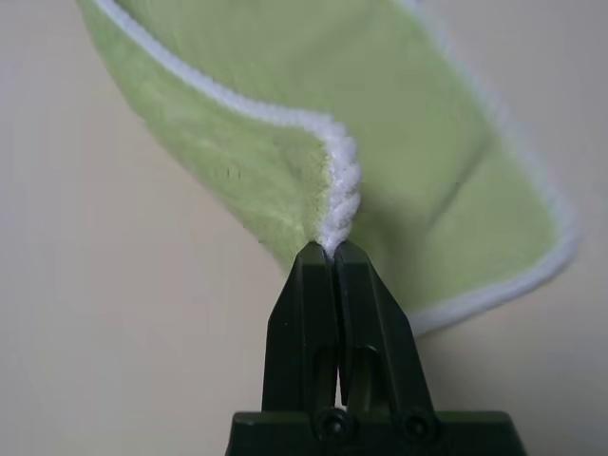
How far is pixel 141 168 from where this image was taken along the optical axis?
23.8cm

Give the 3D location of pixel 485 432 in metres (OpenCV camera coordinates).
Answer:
(0.032, 0.034, 0.062)

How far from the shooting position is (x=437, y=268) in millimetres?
194

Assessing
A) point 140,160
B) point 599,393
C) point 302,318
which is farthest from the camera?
point 140,160

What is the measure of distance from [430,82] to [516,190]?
0.247ft

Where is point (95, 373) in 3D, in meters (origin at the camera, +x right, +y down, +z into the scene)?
(-0.120, 0.086, 0.220)

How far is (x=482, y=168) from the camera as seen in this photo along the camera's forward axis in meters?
0.20

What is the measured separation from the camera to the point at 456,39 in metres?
0.22

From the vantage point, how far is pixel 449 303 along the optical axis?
193 millimetres

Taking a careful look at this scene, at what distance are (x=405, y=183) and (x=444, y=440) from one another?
0.14 m

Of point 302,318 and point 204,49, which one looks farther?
point 204,49

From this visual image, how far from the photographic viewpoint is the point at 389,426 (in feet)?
0.21

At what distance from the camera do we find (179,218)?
23.0 centimetres

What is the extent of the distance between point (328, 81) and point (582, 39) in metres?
0.14

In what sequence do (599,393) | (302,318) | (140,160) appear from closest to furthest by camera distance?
1. (302,318)
2. (599,393)
3. (140,160)

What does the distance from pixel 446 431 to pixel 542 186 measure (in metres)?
0.18

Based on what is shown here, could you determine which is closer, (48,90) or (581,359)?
(581,359)

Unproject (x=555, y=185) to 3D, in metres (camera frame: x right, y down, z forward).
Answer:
(0.135, -0.022, 0.194)

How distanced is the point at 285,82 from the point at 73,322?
19.2 centimetres

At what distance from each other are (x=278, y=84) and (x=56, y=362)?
0.21m

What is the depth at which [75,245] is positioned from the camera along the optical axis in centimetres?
23.9

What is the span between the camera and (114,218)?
23.6 centimetres
